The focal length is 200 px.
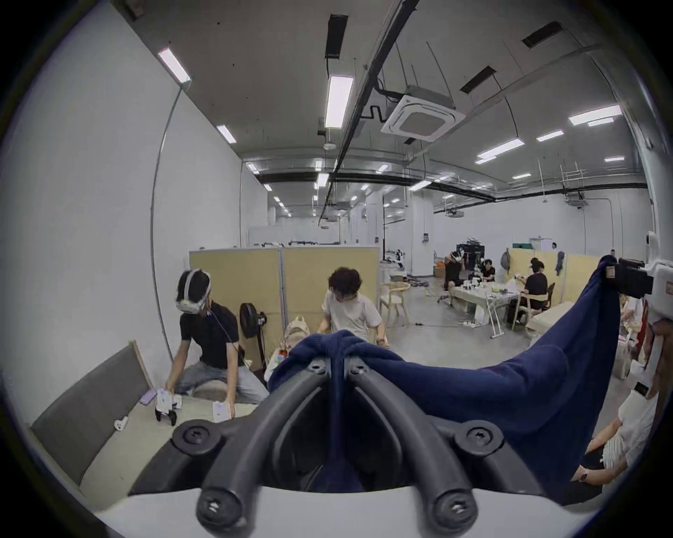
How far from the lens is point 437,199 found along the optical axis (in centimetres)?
764.4

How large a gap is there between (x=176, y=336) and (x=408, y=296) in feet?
17.37

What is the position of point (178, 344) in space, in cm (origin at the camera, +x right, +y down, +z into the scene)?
(-148.2, 69.7, 140.1)

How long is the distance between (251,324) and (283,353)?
0.41 m

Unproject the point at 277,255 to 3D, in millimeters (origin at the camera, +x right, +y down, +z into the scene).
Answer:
(-591, -144, 1921)

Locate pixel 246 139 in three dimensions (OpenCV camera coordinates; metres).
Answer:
(-3.150, -4.603, 5.572)

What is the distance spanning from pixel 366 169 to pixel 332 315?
20.830 ft

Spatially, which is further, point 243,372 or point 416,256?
point 416,256

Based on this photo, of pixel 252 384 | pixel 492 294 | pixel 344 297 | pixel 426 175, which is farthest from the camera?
pixel 426 175

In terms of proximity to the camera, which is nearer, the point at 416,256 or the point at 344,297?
the point at 344,297

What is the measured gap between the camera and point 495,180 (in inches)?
284.48

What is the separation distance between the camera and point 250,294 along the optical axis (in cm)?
188.6

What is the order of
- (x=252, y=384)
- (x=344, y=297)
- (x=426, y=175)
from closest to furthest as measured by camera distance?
(x=252, y=384) → (x=344, y=297) → (x=426, y=175)

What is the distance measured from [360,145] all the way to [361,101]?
15.969 feet

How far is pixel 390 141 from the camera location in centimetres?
621.0

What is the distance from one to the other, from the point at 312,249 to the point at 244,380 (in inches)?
52.31

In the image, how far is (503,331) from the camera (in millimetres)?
2571

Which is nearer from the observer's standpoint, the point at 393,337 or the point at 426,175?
the point at 393,337

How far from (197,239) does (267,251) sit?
3.026 ft

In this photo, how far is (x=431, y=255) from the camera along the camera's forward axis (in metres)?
7.69

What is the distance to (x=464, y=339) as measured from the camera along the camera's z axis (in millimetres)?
2598

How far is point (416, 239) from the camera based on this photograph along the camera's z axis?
749.8 cm

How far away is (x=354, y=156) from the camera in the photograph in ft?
19.74
